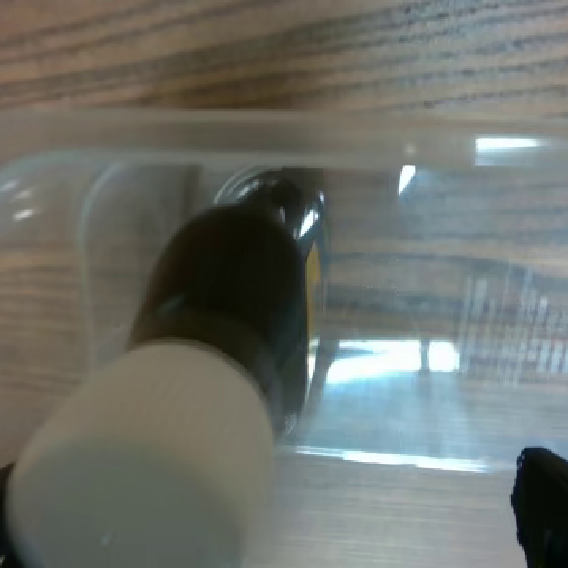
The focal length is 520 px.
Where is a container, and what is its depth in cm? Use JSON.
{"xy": [562, 314], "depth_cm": 16.7}
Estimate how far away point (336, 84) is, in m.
0.15
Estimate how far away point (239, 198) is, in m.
0.16
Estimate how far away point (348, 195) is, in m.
0.16
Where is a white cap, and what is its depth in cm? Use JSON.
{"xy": [144, 470], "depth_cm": 5.7}
